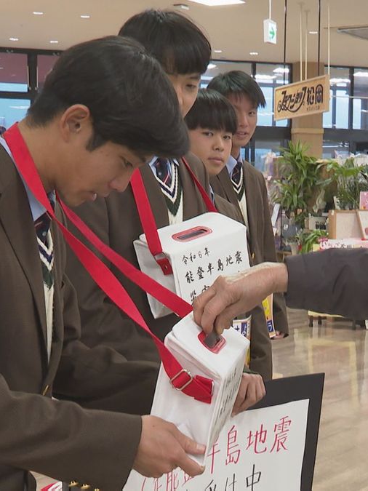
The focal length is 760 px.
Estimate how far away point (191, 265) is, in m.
1.75
